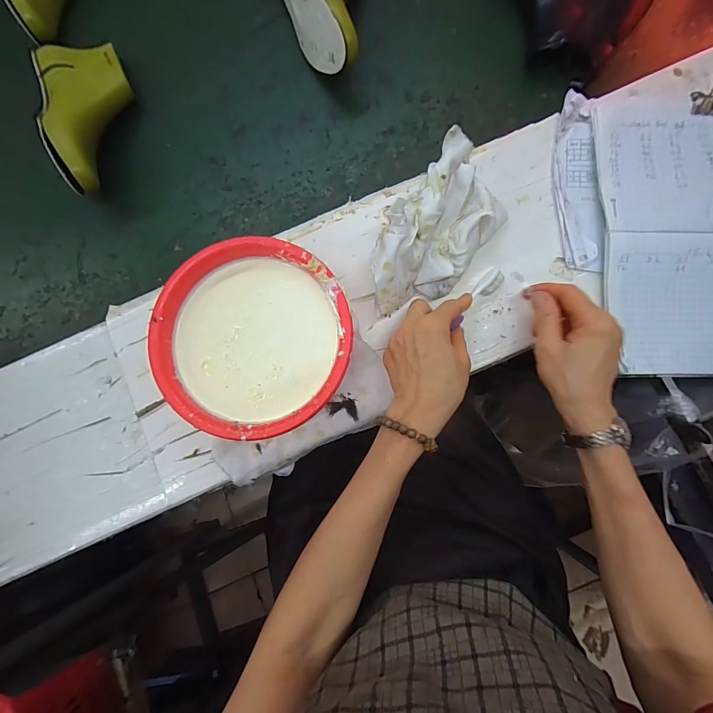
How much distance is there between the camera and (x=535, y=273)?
404 mm

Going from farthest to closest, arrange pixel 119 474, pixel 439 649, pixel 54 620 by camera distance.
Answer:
pixel 54 620 > pixel 119 474 > pixel 439 649

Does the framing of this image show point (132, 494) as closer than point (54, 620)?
Yes

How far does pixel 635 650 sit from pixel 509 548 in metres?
0.114

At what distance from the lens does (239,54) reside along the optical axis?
1.656ft

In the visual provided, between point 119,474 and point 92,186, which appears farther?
point 92,186

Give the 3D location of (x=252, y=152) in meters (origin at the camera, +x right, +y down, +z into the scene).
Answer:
(-0.143, -0.280, 0.484)

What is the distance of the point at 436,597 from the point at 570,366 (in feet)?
0.765

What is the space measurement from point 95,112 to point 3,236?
0.225 m

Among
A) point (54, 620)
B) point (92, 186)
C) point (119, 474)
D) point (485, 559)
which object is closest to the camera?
point (485, 559)

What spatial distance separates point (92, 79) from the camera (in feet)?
1.510

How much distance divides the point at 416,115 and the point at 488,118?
9.4 centimetres

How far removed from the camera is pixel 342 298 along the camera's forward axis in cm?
33.7

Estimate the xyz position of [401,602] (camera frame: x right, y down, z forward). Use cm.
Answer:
(3.6, 19.8, 28.4)

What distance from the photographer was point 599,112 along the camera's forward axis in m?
0.404

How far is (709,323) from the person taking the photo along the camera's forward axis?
0.393m

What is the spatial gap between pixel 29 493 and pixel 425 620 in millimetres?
452

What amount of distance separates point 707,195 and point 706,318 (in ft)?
0.446

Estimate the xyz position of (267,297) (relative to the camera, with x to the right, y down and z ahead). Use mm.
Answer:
(-91, -60, 360)

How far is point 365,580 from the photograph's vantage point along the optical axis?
0.309m

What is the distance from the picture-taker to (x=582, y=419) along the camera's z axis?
31.0 cm

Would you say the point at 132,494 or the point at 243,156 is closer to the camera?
the point at 132,494

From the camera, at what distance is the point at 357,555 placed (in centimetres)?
29.8
